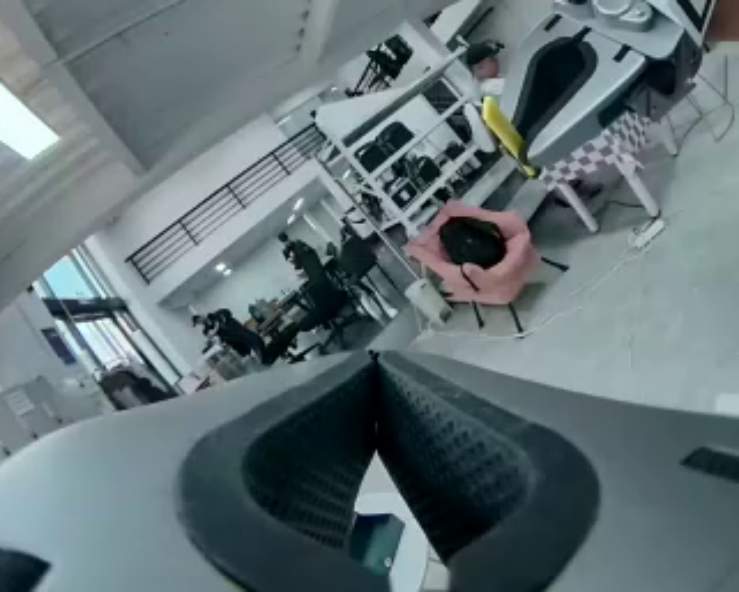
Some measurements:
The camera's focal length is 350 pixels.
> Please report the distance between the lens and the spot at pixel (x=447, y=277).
The depth is 284.8 centimetres.
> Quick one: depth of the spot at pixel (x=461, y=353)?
About 300.2 centimetres.
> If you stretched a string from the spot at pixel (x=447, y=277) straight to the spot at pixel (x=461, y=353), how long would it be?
Around 67.2 centimetres.
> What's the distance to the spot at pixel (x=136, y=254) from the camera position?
The camera is 767.6 centimetres from the spot at pixel (x=136, y=254).
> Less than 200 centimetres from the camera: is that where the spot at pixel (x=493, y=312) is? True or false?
false
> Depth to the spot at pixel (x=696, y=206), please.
The camera is 182.8 centimetres from the spot at pixel (x=696, y=206).
